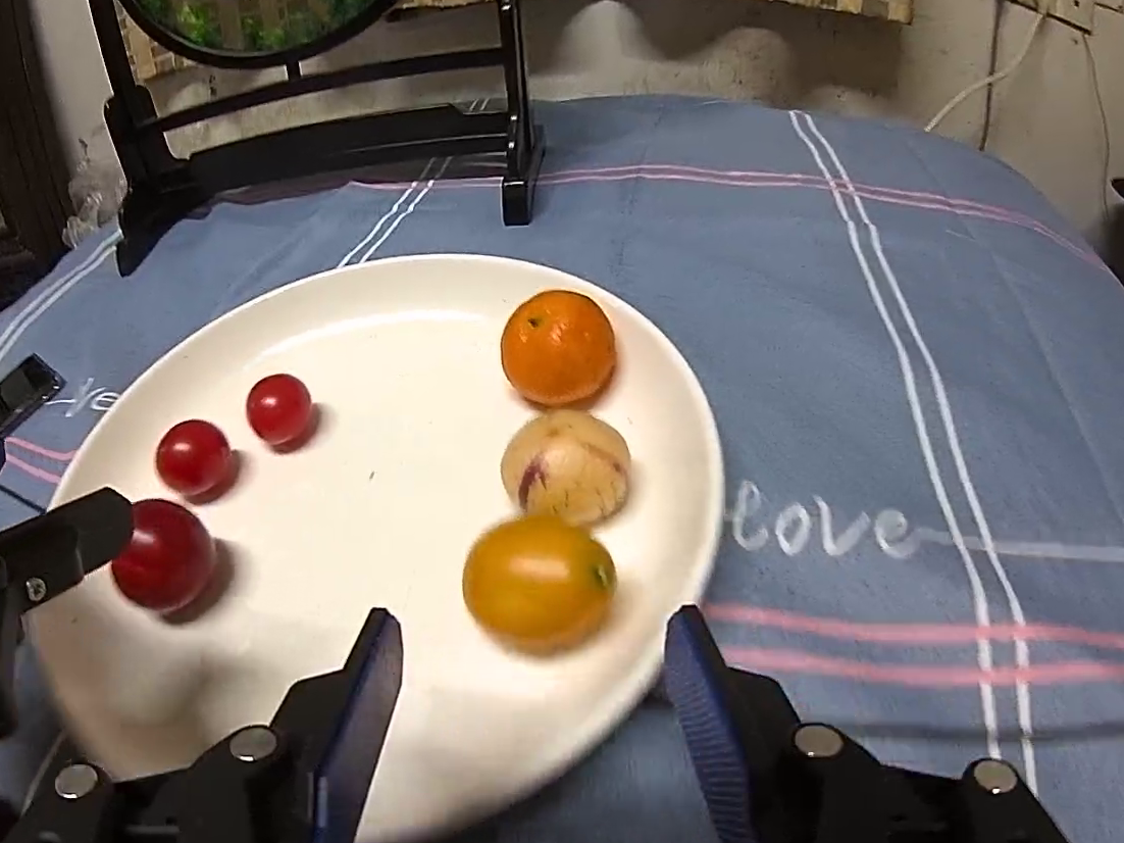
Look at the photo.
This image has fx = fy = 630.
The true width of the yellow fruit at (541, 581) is 1.6 inches.
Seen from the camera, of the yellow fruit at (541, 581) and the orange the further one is the orange.
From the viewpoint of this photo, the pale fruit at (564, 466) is 7.4 inches away.
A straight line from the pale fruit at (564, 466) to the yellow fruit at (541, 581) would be 1.7 inches long.
